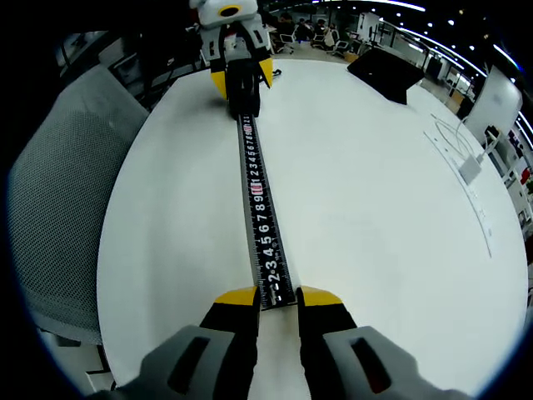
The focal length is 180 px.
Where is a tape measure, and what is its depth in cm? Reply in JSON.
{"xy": [265, 246], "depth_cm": 13.6}
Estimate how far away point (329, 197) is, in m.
0.169
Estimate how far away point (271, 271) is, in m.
0.125
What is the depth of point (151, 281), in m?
0.124
